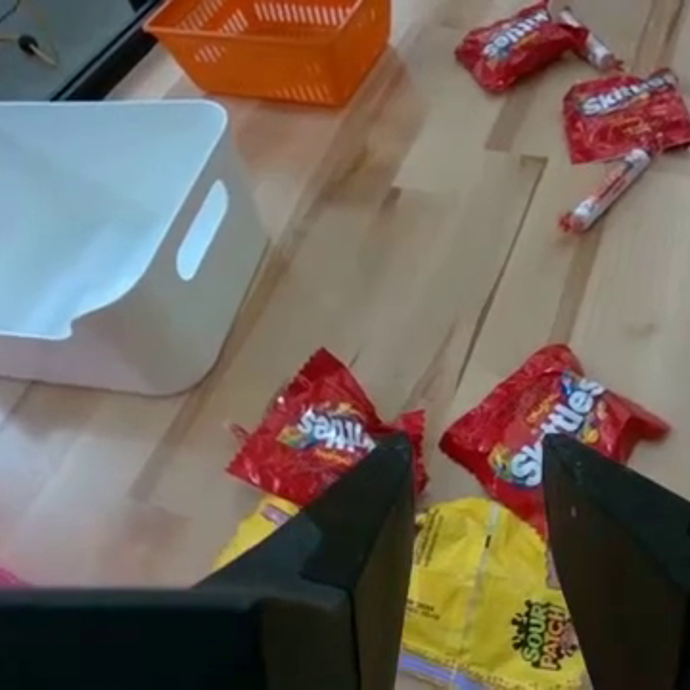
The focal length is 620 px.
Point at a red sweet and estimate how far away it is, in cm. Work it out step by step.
Pixel: (623, 112)
Opposite edges: (564, 123), (687, 107)
Apparent span = √((687 - 564)² + (123 - 107)²) = 124 px
Real span ≈ 7.2 cm
Depth = focal length · real span / apparent span = 620 · 7.2 / 124 = 36.0 cm
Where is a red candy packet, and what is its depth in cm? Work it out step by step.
Pixel: (322, 428)
Opposite edges: (295, 501), (365, 394)
Apparent span = √((365 - 295)² + (501 - 394)²) = 128 px
Real span ≈ 5.6 cm
Depth = focal length · real span / apparent span = 620 · 5.6 / 128 = 27.1 cm
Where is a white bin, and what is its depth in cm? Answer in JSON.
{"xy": [66, 275], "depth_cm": 37.3}
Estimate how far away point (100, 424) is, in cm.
31.6
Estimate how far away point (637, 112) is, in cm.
37.2
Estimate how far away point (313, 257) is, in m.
0.359
